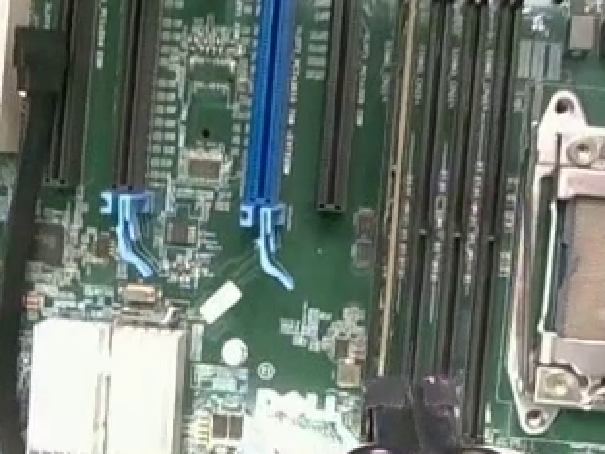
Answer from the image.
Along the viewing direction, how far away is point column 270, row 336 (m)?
~0.239 metres
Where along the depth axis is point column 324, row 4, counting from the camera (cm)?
~23.0 centimetres
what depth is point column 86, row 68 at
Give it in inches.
~9.3 inches
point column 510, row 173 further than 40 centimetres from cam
No
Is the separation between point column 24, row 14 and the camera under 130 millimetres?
No
